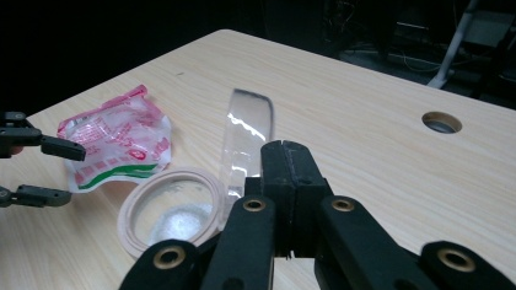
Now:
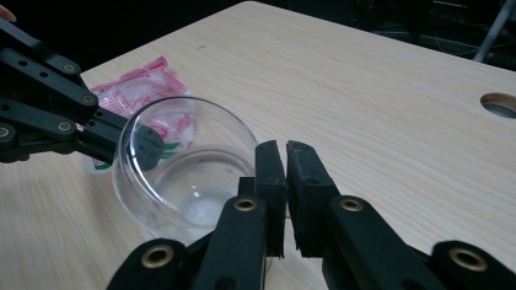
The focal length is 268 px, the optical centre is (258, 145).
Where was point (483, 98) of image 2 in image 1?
[425, 116]
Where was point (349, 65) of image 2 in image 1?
[313, 89]
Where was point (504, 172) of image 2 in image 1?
[437, 180]
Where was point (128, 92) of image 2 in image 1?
[109, 119]
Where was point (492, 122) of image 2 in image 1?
[430, 137]
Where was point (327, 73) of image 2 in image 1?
[293, 96]
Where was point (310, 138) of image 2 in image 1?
hidden
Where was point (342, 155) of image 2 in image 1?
hidden
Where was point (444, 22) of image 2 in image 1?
[410, 42]
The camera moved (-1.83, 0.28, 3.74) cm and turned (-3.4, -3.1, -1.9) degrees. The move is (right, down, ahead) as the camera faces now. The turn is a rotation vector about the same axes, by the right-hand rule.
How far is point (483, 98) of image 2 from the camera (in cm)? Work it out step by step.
Match in image 1: (425, 116)
Lens distortion: small
Without the rotation = (425, 116) rotated by (3.4, 3.1, 1.9) degrees = (448, 104)
Disparity in x = 448 - 483 = -35 px
Pixels from centre = 448 - 258 = 190 px
Depth = (focal length * move right - pixels from centre * move ahead) / disparity = (268 * (-1.83) - 190 * 3.74) / (-35) = (-490.44 - 710.6) / (-35) = -1201.04 / (-35) = 34.3 cm
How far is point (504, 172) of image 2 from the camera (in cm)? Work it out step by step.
Match in image 1: (437, 180)
Lens distortion: small
Without the rotation = (437, 180) rotated by (3.4, 3.1, 1.9) degrees = (456, 171)
Disparity in x = 456 - 504 = -48 px
Pixels from centre = 456 - 258 = 198 px
Depth = (focal length * move right - pixels from centre * move ahead) / disparity = (268 * (-1.83) - 198 * 3.74) / (-48) = (-490.44 - 740.52) / (-48) = -1230.96 / (-48) = 25.6 cm
